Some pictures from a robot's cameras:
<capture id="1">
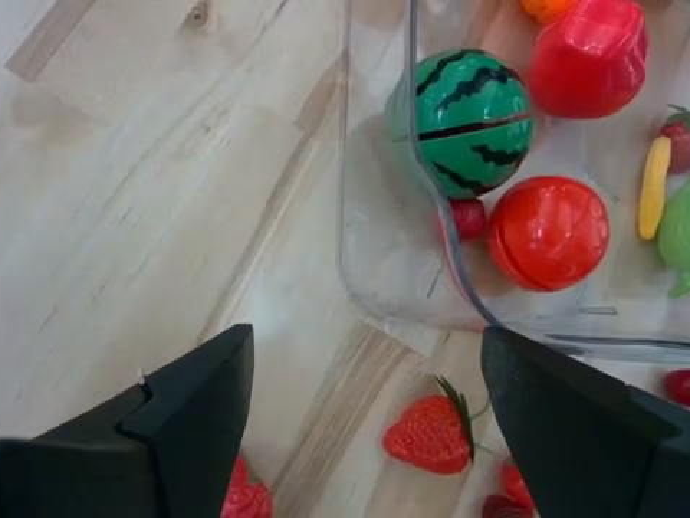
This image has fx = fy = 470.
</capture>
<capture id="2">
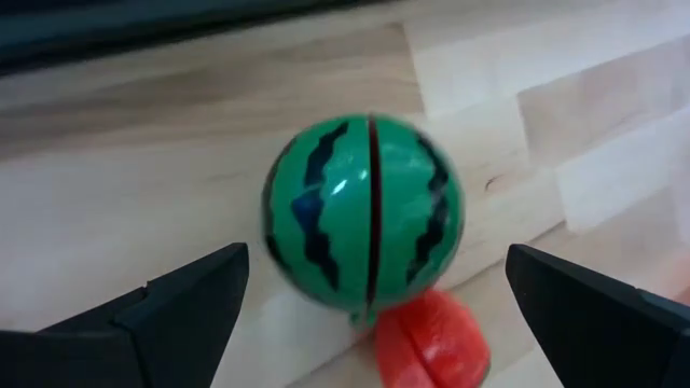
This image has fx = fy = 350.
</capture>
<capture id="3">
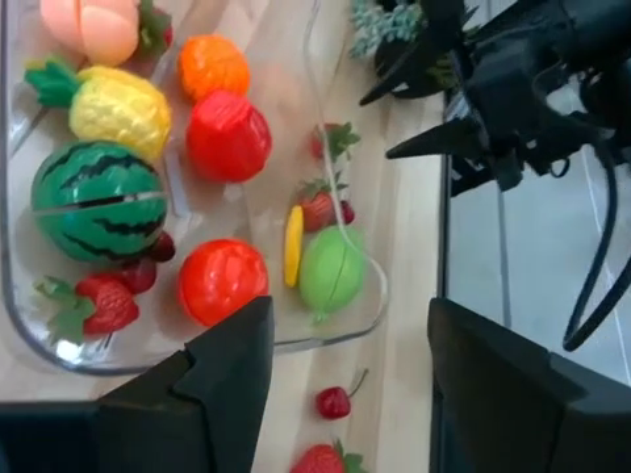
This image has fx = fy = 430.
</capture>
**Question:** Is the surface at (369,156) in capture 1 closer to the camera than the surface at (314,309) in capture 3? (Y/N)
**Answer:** Y

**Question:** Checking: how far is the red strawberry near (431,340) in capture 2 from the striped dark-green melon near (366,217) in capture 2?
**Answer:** 6.4 cm

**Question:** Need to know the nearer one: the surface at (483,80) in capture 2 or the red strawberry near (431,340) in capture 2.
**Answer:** the red strawberry near (431,340) in capture 2

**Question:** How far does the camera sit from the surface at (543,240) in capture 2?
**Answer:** 18.6 cm

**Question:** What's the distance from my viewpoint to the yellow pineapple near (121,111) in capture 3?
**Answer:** 22.4 cm

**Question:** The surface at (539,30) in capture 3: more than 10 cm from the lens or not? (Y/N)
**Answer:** Y

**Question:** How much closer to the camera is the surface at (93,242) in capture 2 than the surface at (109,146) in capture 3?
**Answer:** 8.7 cm

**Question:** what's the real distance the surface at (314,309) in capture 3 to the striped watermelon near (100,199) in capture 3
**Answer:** 16.5 cm

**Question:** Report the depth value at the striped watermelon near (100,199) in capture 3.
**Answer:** 19.0 cm

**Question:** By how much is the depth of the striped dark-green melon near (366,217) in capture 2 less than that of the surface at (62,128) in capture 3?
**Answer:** 16.0 cm

